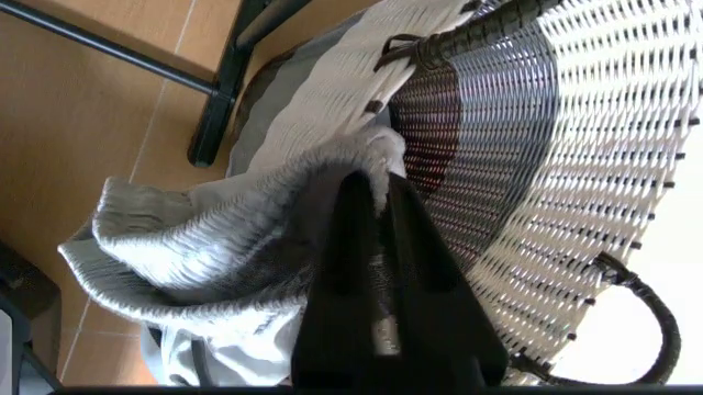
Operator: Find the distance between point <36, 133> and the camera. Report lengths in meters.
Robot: 0.477 m
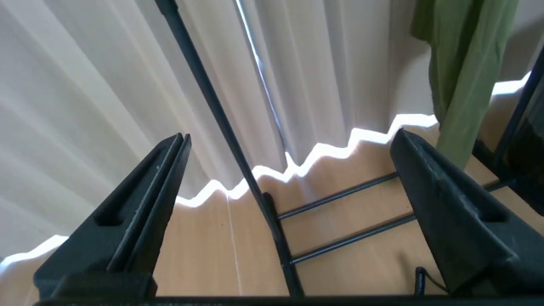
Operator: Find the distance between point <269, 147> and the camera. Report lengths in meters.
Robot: 0.931 m
